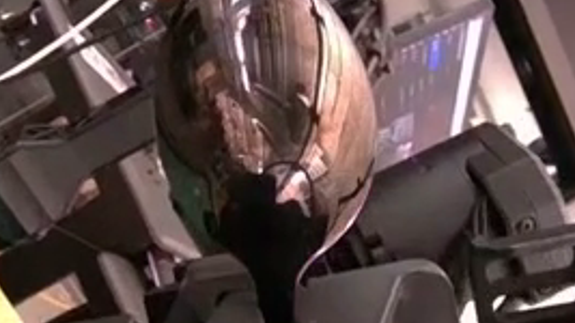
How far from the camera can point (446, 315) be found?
0.17m

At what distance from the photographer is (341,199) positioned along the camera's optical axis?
112 millimetres

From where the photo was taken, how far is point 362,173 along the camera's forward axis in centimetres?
11.6

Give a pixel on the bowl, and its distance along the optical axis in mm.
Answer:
[265, 85], 107 mm

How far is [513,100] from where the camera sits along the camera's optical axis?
12.519ft

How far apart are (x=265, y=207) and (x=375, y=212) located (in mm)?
160

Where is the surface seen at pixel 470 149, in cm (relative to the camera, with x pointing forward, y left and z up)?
(26.4, -6.5, 0.4)

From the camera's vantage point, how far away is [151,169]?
3.483 feet

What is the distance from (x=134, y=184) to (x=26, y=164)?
42.3cm

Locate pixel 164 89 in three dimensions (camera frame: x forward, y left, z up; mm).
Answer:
(111, 20, 12)

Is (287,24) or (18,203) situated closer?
(287,24)

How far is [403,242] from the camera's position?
0.829ft

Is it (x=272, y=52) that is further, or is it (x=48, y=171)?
(x=48, y=171)

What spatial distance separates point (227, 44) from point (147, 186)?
920 mm

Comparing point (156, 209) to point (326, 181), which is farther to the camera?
point (156, 209)

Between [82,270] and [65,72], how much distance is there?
278mm

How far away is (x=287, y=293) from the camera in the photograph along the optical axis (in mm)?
103

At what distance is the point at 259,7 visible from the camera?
0.360 feet
